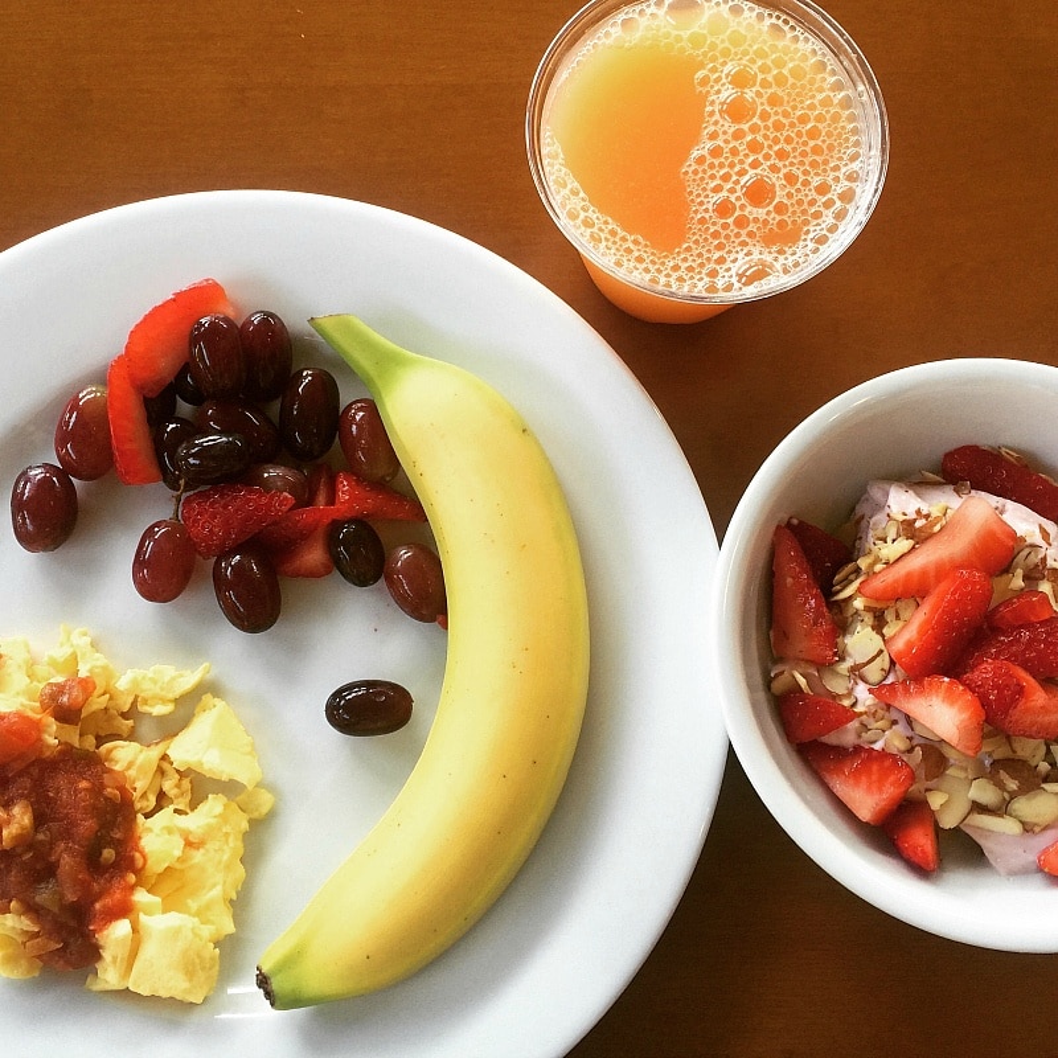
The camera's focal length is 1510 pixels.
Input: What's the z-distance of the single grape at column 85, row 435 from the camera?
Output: 40.1cm
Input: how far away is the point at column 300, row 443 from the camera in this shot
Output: 40.4cm
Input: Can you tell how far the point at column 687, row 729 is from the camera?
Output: 39.4cm
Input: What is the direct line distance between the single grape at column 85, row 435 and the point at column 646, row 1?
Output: 18.5cm
